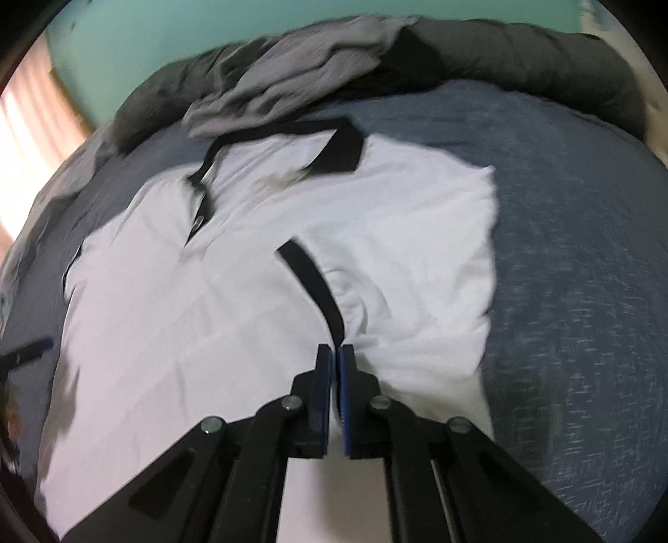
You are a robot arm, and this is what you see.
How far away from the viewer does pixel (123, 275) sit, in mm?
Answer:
228 mm
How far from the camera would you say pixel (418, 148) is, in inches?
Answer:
9.6 in
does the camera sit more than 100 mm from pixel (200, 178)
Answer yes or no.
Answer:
Yes
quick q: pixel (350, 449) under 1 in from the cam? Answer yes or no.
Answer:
No
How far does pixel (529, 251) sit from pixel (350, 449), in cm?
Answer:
19.0 cm
